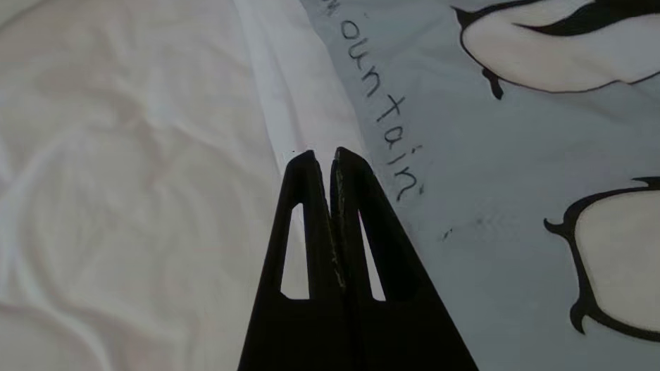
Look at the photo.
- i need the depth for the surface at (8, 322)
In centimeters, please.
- About 32.7 centimeters from the camera.
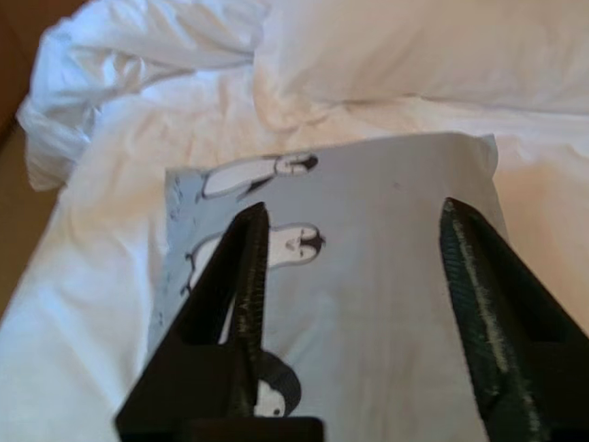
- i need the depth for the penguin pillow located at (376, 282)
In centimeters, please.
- About 29.2 centimeters from the camera.
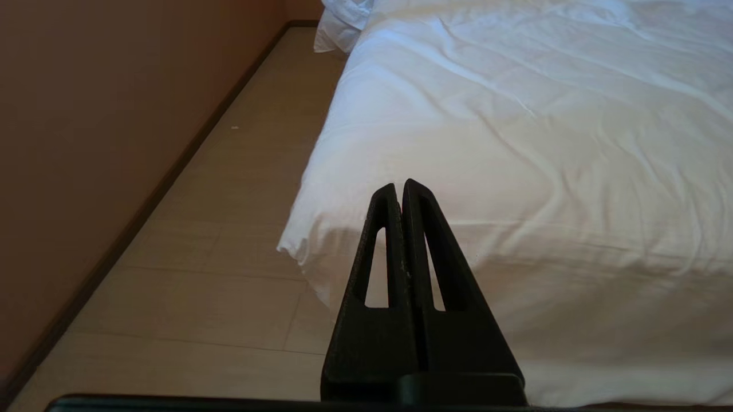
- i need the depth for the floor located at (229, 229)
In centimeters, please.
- About 117.1 centimeters from the camera.
